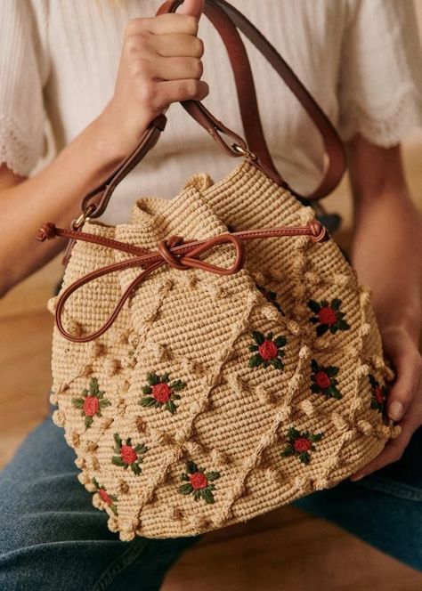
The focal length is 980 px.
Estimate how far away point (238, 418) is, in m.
0.810
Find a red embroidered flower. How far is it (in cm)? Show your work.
Pixel: (91, 402)
Edge pixels: (85, 426), (96, 378)
Span in pixels = sqrt((96 - 85)^2 + (426 - 378)^2) = 49 px
Real span: about 4.2 cm
Depth = focal length * real span / span in pixels = 980 * 4.2 / 49 = 84.0 cm
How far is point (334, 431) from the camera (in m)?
0.833
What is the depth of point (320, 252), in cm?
85.2
